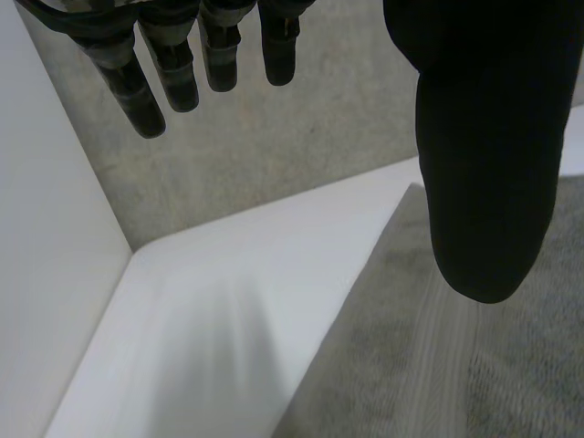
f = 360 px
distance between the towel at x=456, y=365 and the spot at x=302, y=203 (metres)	0.402
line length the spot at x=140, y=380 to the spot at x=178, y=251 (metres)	0.261
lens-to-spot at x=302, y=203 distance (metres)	0.599
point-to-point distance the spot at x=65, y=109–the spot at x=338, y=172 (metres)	0.445
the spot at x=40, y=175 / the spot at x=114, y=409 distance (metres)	0.273
